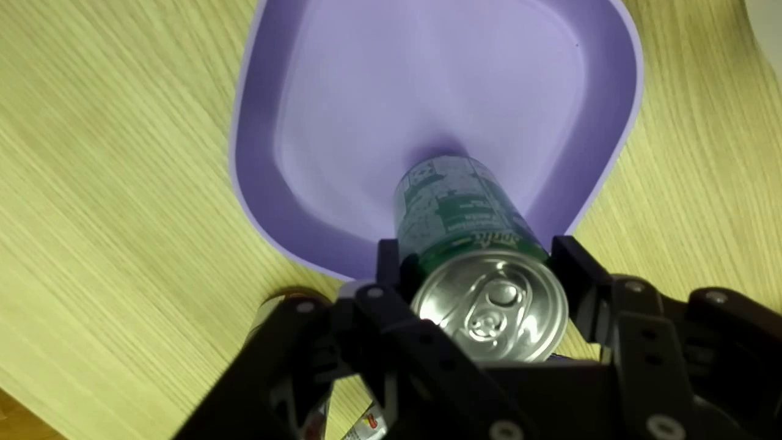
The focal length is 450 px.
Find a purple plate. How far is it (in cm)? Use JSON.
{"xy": [387, 83], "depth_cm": 23.5}
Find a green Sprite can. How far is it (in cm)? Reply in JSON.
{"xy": [490, 294], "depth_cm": 14.6}
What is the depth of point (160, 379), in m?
0.326
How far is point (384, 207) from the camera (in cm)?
26.6
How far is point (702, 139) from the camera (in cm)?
25.1
